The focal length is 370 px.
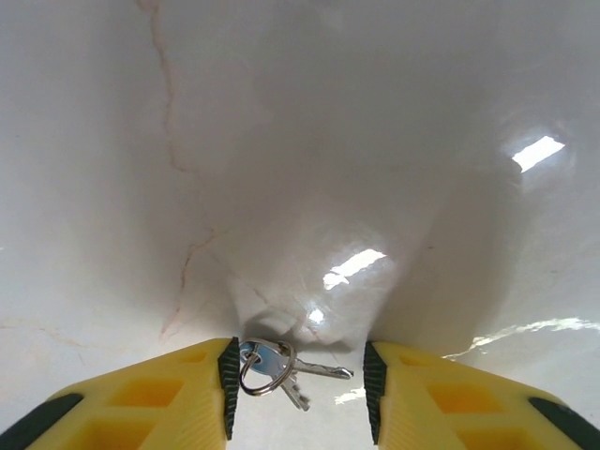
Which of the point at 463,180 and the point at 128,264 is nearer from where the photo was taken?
the point at 463,180

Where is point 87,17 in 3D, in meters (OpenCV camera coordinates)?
(-0.036, -0.036, 0.062)

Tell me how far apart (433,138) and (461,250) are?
0.02 meters

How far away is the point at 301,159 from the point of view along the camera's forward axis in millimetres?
68

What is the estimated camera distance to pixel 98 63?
2.62 inches

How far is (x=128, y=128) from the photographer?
0.07 m

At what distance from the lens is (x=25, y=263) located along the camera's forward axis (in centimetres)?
10.2

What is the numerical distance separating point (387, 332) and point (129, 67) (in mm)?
78

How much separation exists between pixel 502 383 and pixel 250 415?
0.267 feet

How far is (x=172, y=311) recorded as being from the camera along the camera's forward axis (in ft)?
0.33

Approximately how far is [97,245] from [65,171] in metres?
0.02

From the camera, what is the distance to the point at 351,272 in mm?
80

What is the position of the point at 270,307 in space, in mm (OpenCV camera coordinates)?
(-7, 20, 91)

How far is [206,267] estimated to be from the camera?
8.8 cm

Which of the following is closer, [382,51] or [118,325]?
[382,51]

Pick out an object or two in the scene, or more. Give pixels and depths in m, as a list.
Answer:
- tabletop (281, 141): 0.067 m
- key (270, 361): 0.098 m

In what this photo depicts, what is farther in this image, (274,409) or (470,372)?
(274,409)

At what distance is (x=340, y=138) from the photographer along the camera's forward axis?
65 mm
